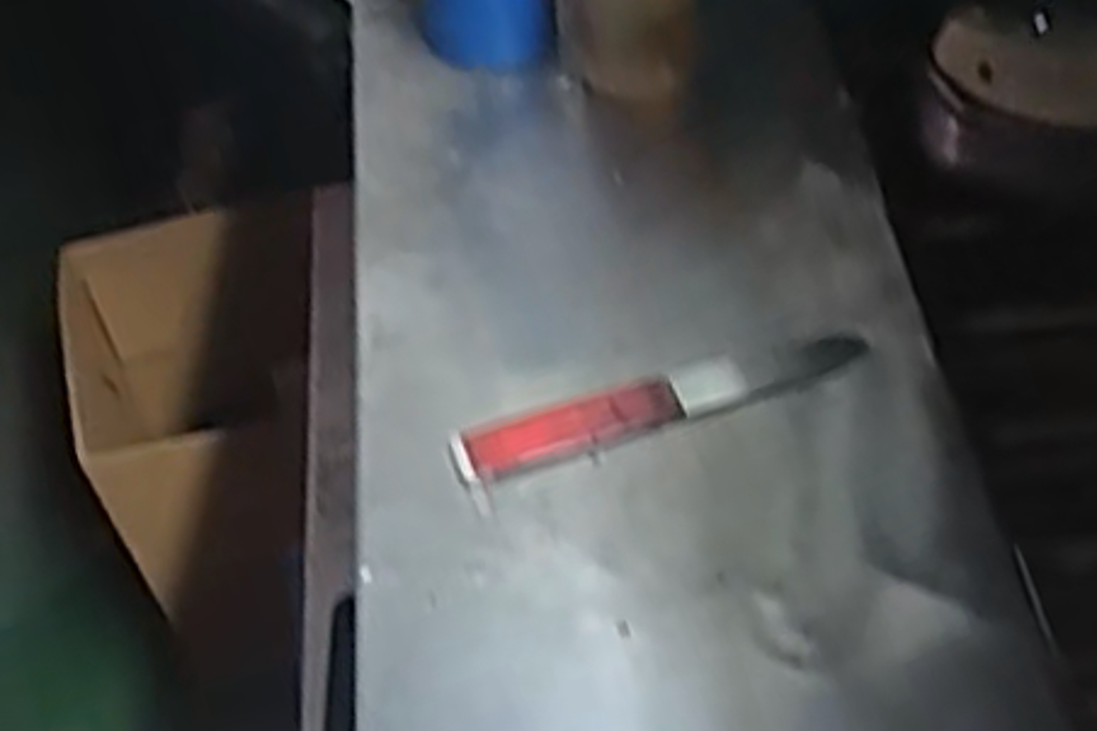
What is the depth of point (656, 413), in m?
0.538
